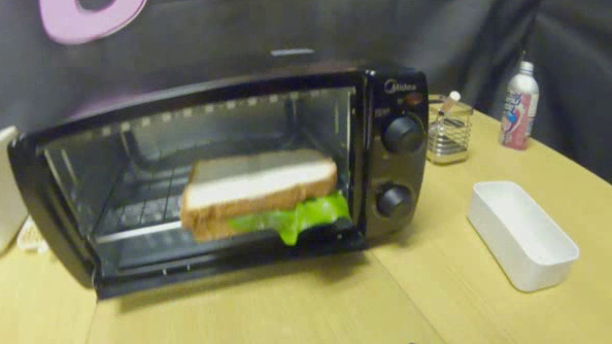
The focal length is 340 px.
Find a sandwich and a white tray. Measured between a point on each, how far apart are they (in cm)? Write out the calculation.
Sandwich: at (267, 190), depth ≈ 23.7 cm
White tray: at (533, 267), depth ≈ 25.6 cm
Difference in the image plane ≈ 23.8 cm
Depth difference = 25.6 - 23.7 = 1.9 cm
Distance = sqrt(difference in the image plane^2 + depth difference^2) = sqrt(23.8^2 + 1.9^2) = 23.9 cm
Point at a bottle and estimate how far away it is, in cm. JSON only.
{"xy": [523, 90], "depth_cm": 48.7}
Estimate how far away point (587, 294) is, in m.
0.262
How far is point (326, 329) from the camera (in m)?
0.261
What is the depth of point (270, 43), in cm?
60.5
